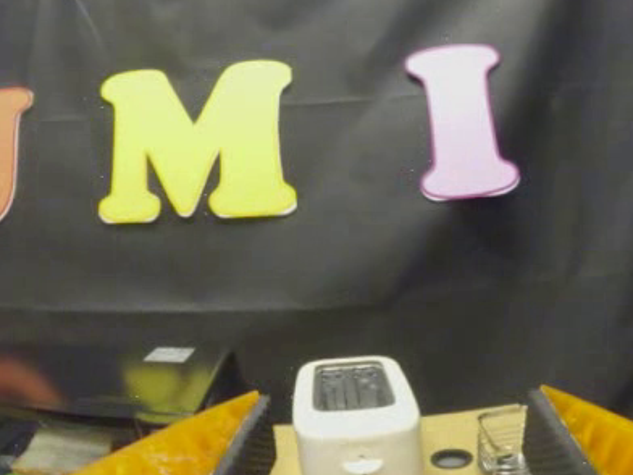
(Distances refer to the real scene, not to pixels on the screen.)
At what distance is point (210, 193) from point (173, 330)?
0.908ft

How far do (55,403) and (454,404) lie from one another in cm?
66.4

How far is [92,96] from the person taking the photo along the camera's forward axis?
0.856 metres

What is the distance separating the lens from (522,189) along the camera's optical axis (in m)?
0.824

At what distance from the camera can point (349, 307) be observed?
86.2 cm

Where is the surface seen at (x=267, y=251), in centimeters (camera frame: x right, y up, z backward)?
(-8.3, -2.7, -86.5)

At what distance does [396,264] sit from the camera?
2.796 feet

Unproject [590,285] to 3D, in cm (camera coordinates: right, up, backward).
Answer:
(47.7, -10.4, -81.6)

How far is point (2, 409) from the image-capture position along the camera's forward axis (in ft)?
1.438

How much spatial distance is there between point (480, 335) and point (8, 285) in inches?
33.81

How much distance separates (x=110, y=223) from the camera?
0.869 metres

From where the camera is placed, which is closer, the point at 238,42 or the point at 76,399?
the point at 76,399

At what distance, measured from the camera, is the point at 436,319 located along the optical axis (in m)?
0.853

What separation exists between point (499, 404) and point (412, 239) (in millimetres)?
381

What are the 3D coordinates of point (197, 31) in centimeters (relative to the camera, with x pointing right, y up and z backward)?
(-22.4, 41.3, -84.9)

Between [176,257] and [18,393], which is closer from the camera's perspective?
[18,393]

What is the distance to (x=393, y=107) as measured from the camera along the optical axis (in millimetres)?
836

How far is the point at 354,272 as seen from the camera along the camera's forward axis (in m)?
0.858

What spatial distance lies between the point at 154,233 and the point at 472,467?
2.163 feet

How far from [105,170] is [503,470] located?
816 mm

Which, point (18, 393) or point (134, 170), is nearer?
point (18, 393)
